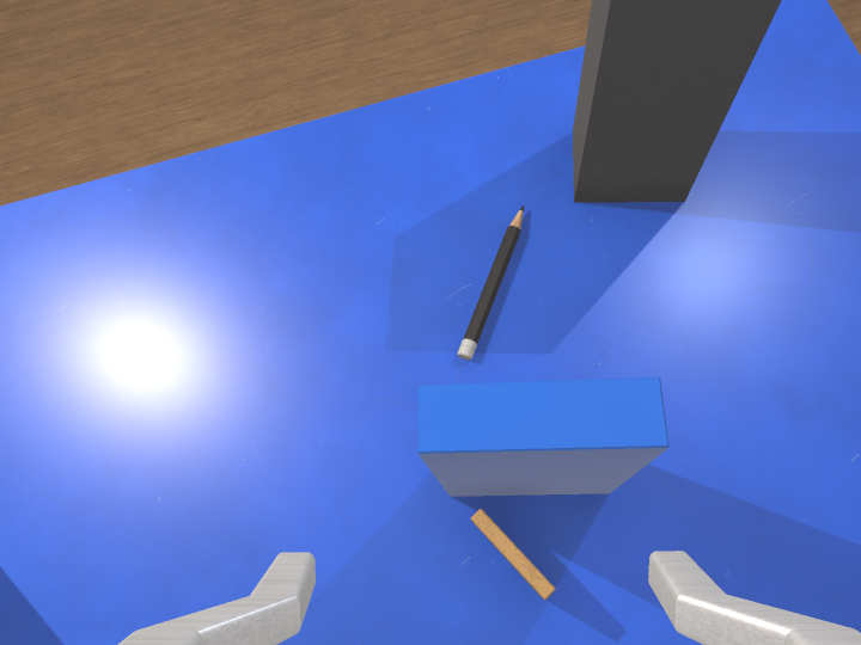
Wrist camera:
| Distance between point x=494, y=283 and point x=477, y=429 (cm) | 20.8 |
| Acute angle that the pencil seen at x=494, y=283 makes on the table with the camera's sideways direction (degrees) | 68 |
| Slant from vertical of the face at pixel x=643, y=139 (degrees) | 0 |
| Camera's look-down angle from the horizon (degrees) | 69 |
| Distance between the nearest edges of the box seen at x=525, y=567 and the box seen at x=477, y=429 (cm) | 1.1 |
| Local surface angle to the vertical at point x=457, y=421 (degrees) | 90 |
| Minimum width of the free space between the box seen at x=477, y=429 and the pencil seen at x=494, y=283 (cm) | 6.1 |
